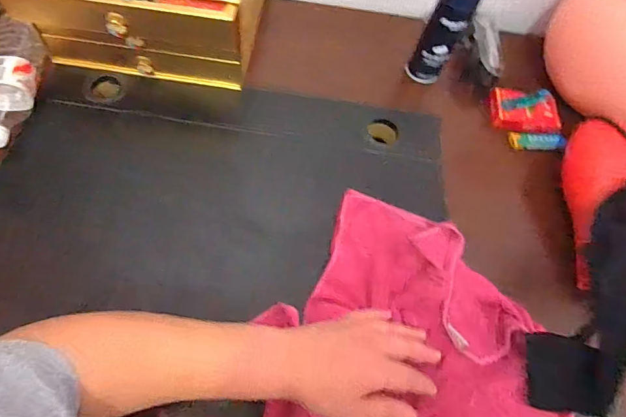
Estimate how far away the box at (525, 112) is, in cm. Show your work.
Edge pixels: (489, 109), (559, 112)
Real span ~ 10.4 cm
Span in the image = sqrt((559 - 489)**2 + (112 - 109)**2) = 70 px
Focal length ~ 410 px
Depth = focal length * real span / span in the image = 410 * 10.4 / 70 = 60.9 cm
